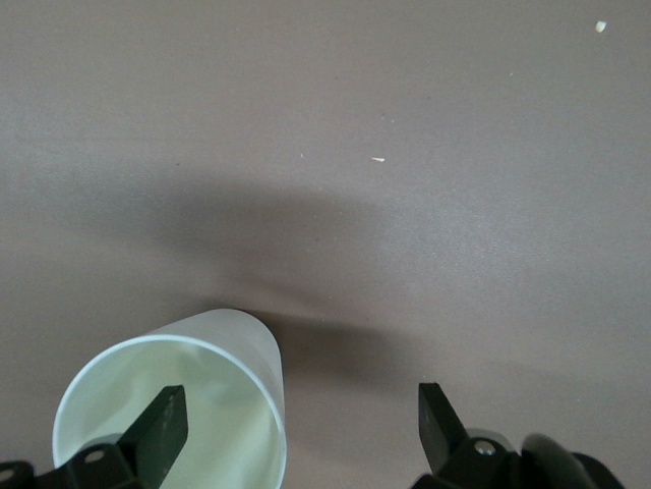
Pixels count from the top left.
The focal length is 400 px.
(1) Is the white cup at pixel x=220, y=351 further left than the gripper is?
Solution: yes
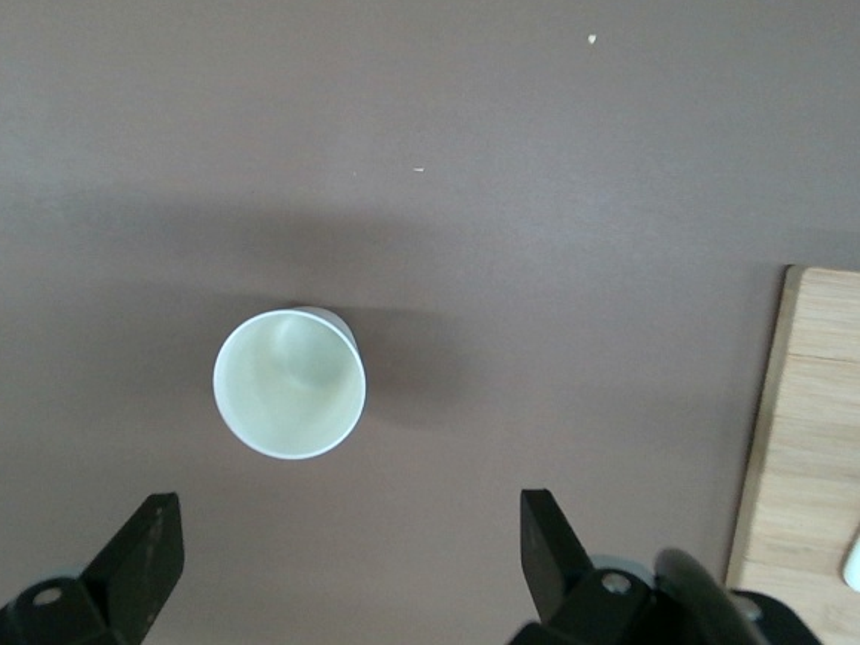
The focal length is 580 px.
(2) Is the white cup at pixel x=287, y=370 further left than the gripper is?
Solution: yes
